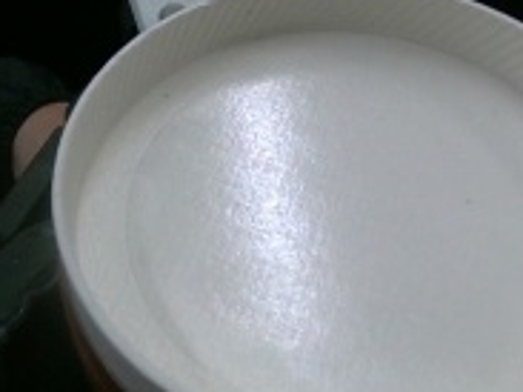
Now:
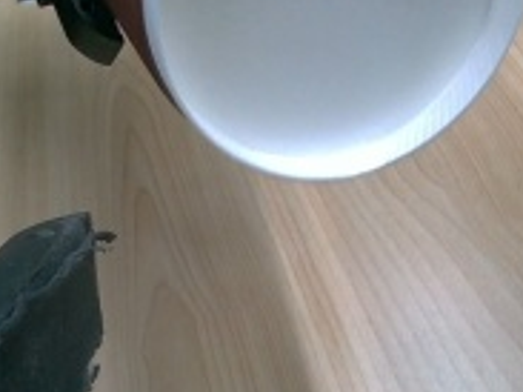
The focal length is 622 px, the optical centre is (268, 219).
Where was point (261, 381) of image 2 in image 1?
out of view
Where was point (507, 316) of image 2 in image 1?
out of view
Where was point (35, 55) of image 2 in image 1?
hidden
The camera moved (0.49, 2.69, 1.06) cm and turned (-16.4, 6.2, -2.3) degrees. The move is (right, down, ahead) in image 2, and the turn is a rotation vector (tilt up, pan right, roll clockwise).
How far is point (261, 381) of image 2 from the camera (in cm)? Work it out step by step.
Same point in image 1: out of view, so can't triangulate
Depth ≈ 22.5 cm
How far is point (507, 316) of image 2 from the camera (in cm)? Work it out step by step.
Same point in image 1: out of view, so can't triangulate
Depth ≈ 23.1 cm
